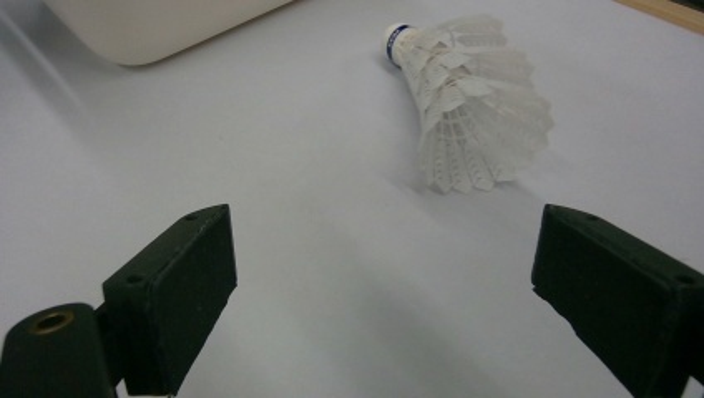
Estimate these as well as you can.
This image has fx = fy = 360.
<question>From the camera's viewpoint, is the spot at pixel (440, 269) closer in than the spot at pixel (635, 342)?</question>
<answer>No.</answer>
<question>From the camera's viewpoint, is the spot at pixel (593, 113) closer in than the spot at pixel (640, 300)?</question>
<answer>No.</answer>
<question>From the camera's viewpoint, is the spot at pixel (429, 232) closer in than the spot at pixel (645, 47)?</question>
<answer>Yes.</answer>
<question>Give me the range from the camera to the spot at pixel (29, 277).</question>
<answer>16.2 cm.</answer>
<question>what is distance between the spot at pixel (635, 342) and the spot at pixel (440, 269)</question>
<answer>10.1 cm.</answer>
